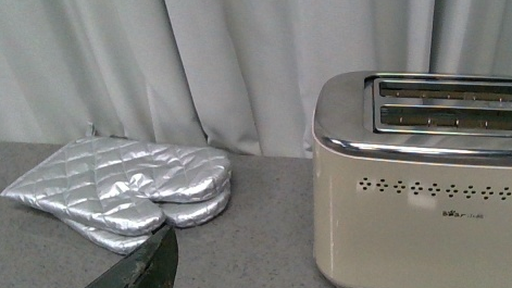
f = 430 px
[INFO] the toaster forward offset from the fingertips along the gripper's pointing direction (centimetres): 19.0
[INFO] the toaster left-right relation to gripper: right
